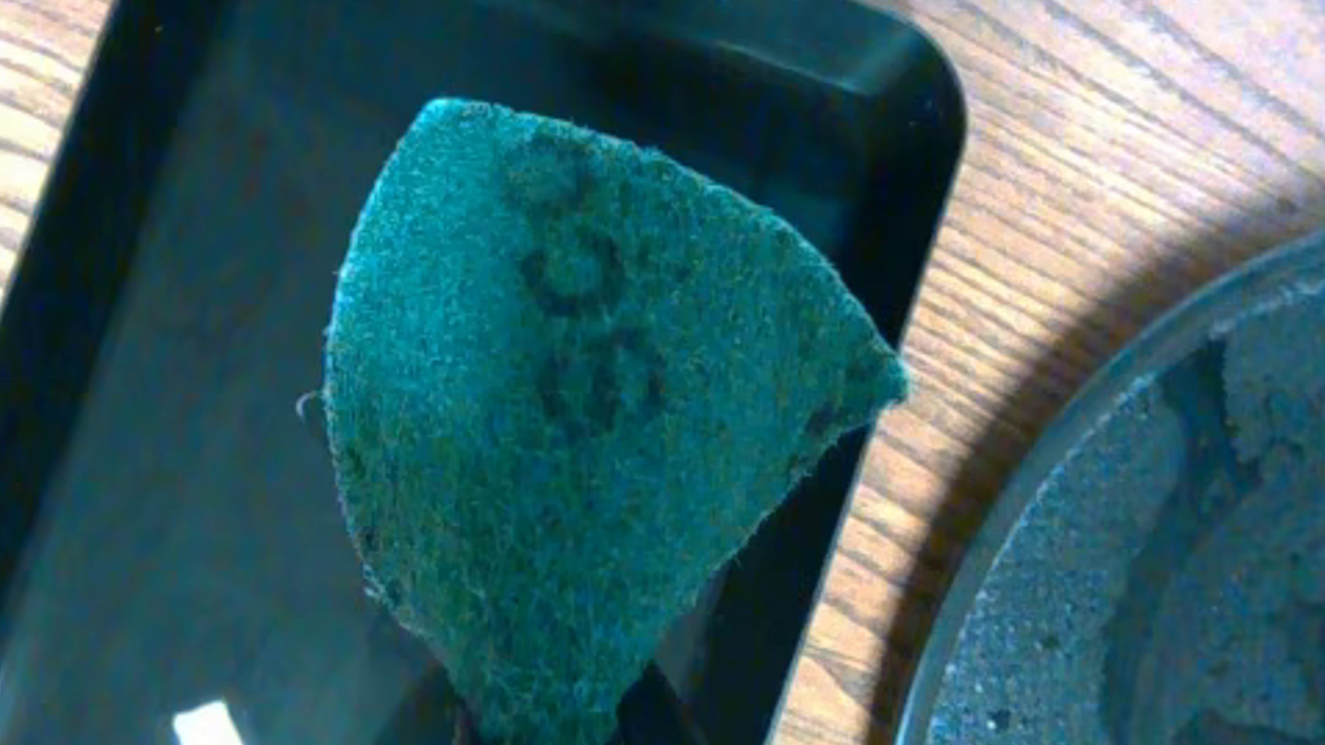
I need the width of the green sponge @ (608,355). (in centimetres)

4.0 centimetres wide.

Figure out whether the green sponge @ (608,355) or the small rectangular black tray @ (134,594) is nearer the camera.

The closer one is the green sponge.

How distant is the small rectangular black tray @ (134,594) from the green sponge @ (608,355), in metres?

Roughly 0.192 metres.

